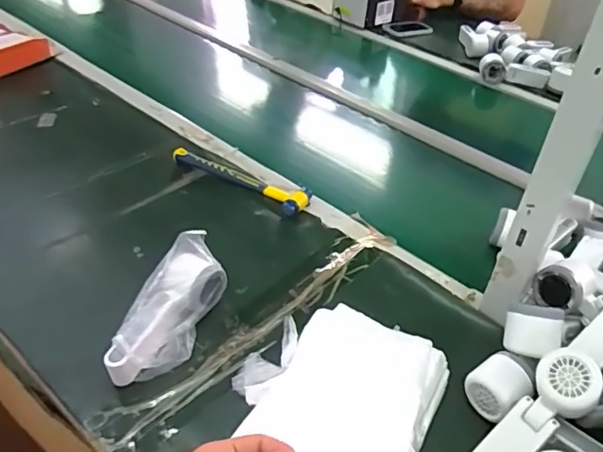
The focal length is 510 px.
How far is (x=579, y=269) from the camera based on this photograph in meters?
0.595

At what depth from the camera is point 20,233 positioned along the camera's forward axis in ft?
2.423

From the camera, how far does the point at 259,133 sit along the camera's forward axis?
2.368 metres

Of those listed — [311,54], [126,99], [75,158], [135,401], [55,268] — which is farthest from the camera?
[311,54]

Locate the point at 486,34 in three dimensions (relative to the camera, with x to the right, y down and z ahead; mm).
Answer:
(491, -508, 1316)

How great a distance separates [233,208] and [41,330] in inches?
11.55

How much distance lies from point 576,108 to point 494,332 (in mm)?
273

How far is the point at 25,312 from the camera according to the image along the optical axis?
0.685 metres

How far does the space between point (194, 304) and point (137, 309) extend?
7.0cm

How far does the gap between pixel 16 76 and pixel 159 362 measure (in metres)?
0.786

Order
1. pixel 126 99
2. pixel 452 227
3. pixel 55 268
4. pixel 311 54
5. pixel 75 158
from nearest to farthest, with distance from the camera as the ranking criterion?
pixel 55 268 → pixel 75 158 → pixel 126 99 → pixel 311 54 → pixel 452 227

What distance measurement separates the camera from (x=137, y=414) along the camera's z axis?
0.531 metres

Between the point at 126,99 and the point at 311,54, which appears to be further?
the point at 311,54

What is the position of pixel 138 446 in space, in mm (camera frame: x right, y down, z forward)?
(-154, 210, 506)

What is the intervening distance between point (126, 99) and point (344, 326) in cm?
71.8

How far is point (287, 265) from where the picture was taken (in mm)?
702

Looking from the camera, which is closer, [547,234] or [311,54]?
[547,234]

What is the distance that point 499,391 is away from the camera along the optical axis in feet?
1.642

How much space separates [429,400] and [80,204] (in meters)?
0.577

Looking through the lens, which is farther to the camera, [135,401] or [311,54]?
[311,54]

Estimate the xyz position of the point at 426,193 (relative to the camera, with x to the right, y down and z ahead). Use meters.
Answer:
(0.596, -0.152, 2.390)

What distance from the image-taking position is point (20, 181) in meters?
0.805

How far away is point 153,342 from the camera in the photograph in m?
0.555
